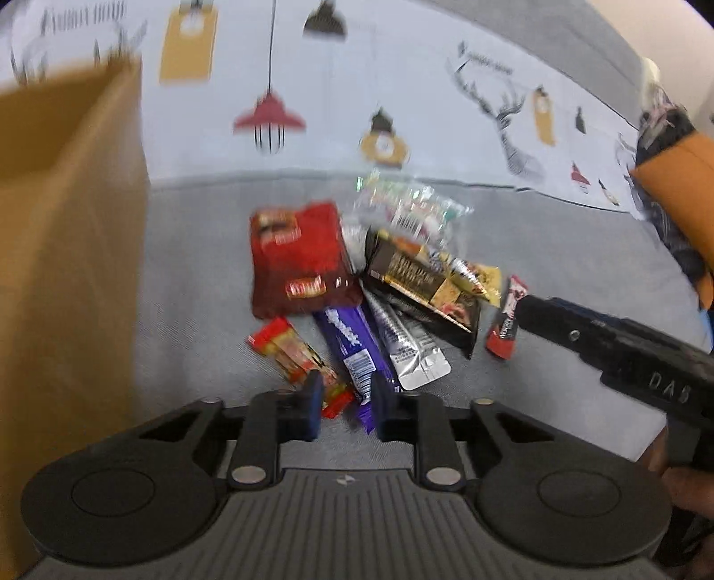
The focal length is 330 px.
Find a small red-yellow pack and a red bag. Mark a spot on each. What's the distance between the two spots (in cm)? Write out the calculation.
Small red-yellow pack: pixel (295, 357), depth: about 20.4 cm
Red bag: pixel (297, 259), depth: about 24.5 cm
Gap across the image: about 6.6 cm
Depth gap = 24.5 - 20.4 = 4.1 cm
Straight-line distance = sqrt(gap across the image^2 + depth gap^2) = sqrt(6.6^2 + 4.1^2) = 7.8 cm
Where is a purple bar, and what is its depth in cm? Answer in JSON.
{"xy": [353, 348], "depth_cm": 21.1}
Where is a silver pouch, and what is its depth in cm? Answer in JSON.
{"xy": [411, 353], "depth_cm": 22.9}
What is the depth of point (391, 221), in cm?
30.7
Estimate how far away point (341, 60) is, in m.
0.32
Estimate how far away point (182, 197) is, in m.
0.26
